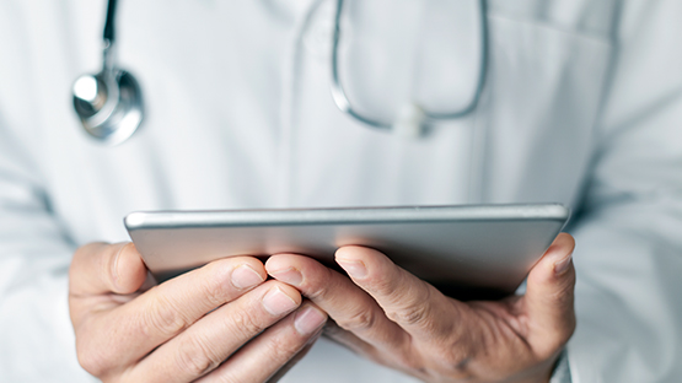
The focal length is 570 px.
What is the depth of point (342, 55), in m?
0.377
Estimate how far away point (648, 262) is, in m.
0.398
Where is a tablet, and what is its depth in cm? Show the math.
Pixel: (382, 230)
Opposite edges: (128, 230), (548, 244)
Span in the image = sqrt((548 - 128)^2 + (244 - 230)^2) = 420 px
Real span ≈ 17.6 cm
Distance from the camera = focal length * real span / span in the image = 570 * 17.6 / 420 = 23.9 cm
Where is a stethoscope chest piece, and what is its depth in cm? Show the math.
Pixel: (108, 104)
Opposite edges: (95, 75), (124, 140)
Span in the image = sqrt((124 - 95)^2 + (140 - 75)^2) = 71 px
Real span ≈ 4.6 cm
Distance from the camera = focal length * real span / span in the image = 570 * 4.6 / 71 = 36.9 cm
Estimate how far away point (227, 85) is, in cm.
37.9
